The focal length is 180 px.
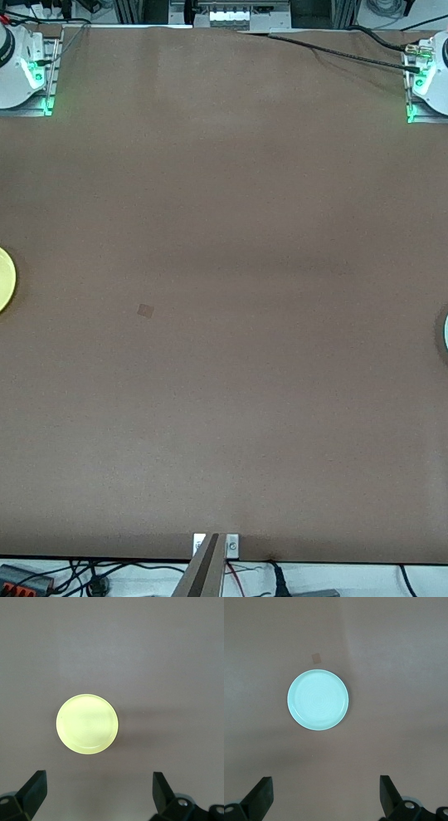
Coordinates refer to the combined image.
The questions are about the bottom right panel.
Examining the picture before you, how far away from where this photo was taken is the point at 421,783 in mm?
595

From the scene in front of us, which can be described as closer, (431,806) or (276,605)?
(276,605)

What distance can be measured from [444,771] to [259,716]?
0.631m

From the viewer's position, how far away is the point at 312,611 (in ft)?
1.747

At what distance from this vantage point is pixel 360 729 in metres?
0.574

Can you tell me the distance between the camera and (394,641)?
21.30 inches

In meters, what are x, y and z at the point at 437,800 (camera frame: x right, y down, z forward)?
(0.346, 0.311, 0.602)

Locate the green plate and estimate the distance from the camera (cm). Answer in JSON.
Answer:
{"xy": [318, 700], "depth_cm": 56.1}

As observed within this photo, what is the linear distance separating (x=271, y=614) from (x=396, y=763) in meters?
0.601

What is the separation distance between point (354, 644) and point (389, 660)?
4.64 inches

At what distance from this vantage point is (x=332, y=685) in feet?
1.818

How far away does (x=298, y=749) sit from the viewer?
22.92 inches

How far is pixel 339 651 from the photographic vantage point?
0.546 metres

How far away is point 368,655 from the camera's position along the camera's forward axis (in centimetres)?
54.7

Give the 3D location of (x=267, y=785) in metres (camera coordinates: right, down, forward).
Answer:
(-0.053, 0.059, 0.139)

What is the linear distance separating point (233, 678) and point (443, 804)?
31.47 inches

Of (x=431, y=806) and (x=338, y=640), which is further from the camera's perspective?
(x=431, y=806)
